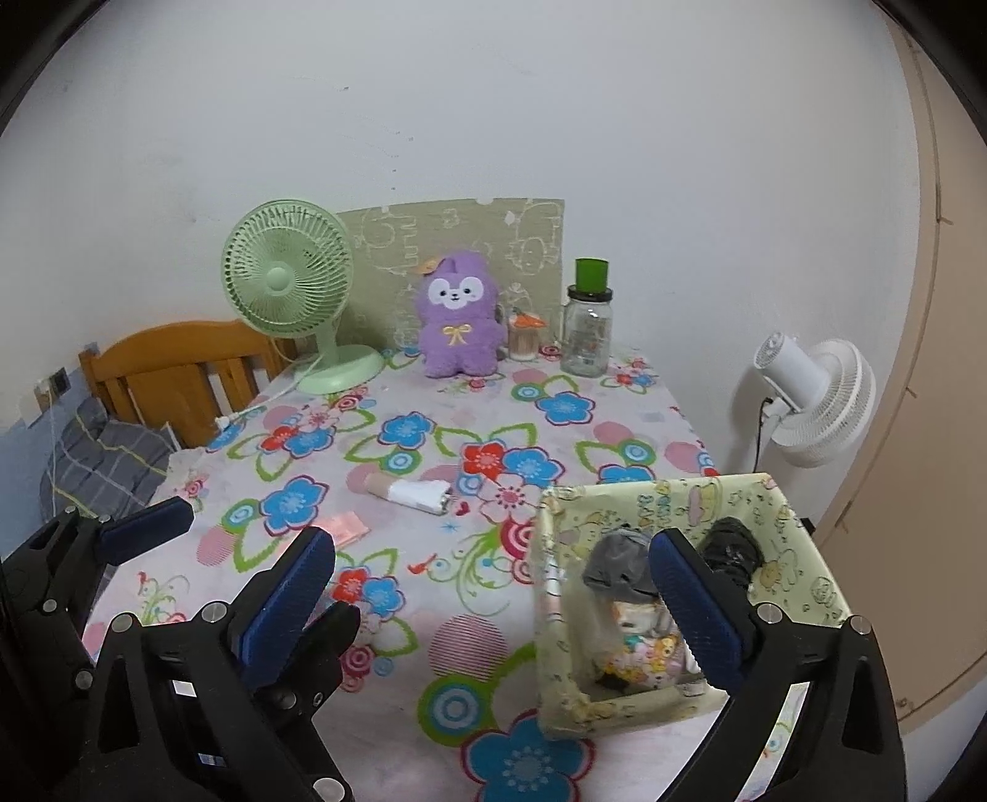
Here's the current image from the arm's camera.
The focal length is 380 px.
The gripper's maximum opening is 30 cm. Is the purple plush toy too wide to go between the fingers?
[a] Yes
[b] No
[b] No
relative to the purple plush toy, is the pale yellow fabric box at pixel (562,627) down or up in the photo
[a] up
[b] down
[b] down
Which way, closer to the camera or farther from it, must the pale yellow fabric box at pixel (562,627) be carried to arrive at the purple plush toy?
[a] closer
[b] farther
[b] farther
